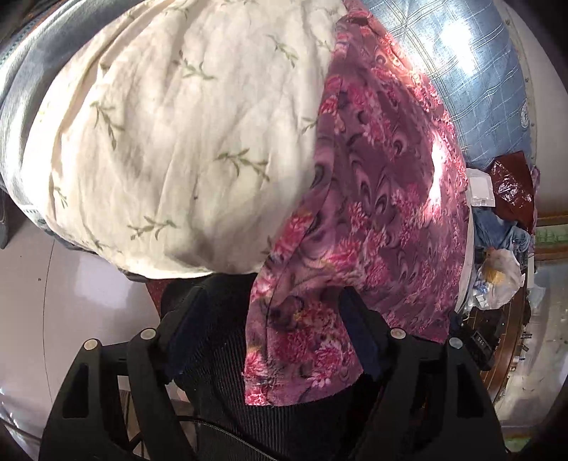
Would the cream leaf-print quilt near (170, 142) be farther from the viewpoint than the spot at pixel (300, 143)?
nope
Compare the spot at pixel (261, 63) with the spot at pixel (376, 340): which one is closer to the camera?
the spot at pixel (376, 340)
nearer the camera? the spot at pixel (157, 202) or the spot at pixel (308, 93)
the spot at pixel (157, 202)
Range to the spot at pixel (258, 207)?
10.3 centimeters
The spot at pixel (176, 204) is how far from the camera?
8.7 centimeters
